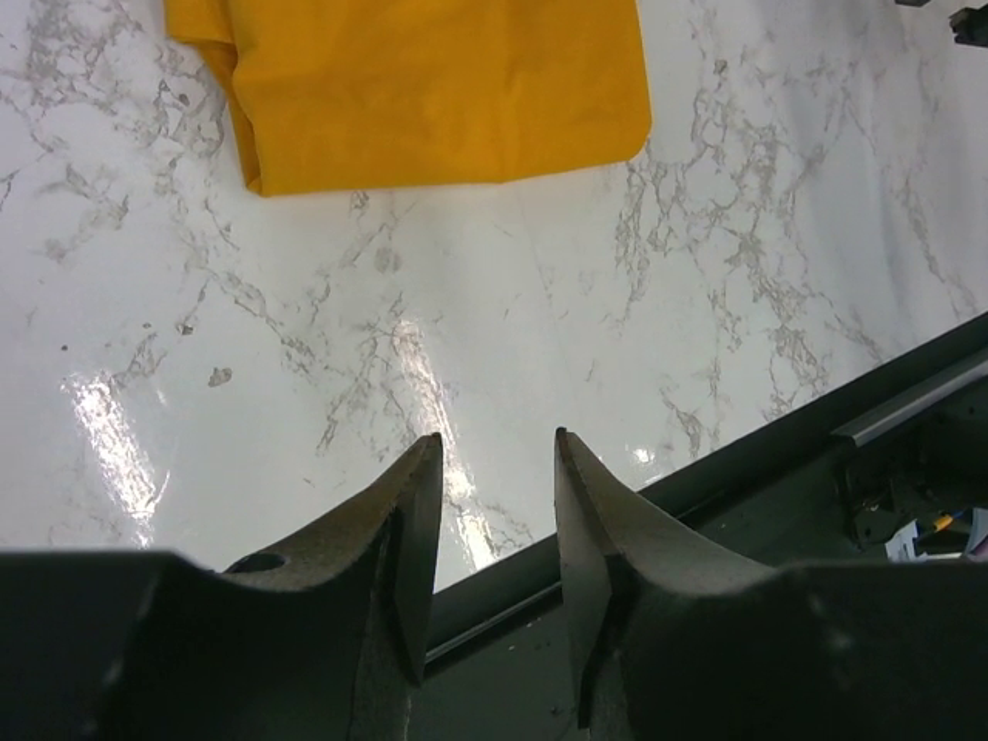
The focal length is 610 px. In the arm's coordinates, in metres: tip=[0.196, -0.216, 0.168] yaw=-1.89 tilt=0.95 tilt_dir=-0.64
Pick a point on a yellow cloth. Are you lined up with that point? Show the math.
Yellow cloth: at (355, 93)
Going straight down, the gripper lands at: (366, 413)
Offset right in the image ≈ -0.012 m
Offset up in the image ≈ 0.140 m
Image right, in the arm's axes = (cos(yaw), sin(yaw)) = (cos(-1.89), sin(-1.89)) = (-0.314, -0.949)
Image up, in the arm's axes = (-sin(yaw), cos(yaw)) = (0.949, -0.314)
Move = offset right * image right + offset up * image up = -0.012 * (-0.314, -0.949) + 0.140 * (0.949, -0.314) = (0.137, -0.033) m
Target = tip + move = (0.196, -0.216) + (0.137, -0.033) = (0.333, -0.249) m
Distance to move = sqrt(0.137^2 + (-0.033)^2) = 0.141 m
Lined up (within 0.02 m)? 0.141 >= 0.02, so no
